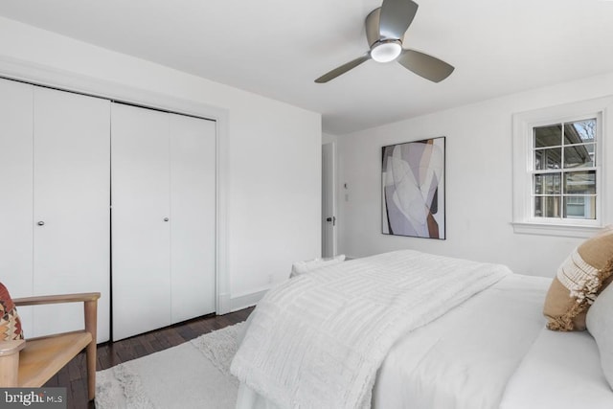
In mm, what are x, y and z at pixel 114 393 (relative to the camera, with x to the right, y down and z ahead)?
(-1190, 1169, 1761)

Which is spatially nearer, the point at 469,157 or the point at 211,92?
the point at 211,92

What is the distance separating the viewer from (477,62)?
8.38 ft

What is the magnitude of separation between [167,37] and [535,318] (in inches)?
113

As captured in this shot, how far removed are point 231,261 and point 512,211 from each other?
330 cm

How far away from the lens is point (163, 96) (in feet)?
8.63

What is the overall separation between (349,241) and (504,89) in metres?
3.16

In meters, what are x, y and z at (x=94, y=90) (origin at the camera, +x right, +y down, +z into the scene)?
(-1.71, -0.92, 2.29)

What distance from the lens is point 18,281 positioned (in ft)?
6.72

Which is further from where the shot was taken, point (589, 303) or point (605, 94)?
point (605, 94)

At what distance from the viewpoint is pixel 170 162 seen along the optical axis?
274cm

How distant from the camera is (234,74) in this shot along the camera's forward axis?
281cm

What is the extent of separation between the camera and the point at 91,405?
166 centimetres

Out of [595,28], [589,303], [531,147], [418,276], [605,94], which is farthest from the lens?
[531,147]

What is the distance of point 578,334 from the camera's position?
102cm

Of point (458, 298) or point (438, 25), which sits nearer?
point (458, 298)

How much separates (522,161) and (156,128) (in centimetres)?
393

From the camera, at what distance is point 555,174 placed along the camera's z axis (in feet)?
10.4

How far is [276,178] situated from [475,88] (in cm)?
248

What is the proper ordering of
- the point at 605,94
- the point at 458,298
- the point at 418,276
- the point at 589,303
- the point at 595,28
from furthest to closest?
the point at 605,94 → the point at 595,28 → the point at 418,276 → the point at 458,298 → the point at 589,303

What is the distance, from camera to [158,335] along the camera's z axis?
257 cm

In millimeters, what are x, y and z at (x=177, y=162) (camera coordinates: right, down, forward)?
(-1262, -413, 2783)

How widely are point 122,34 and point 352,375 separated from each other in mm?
2689
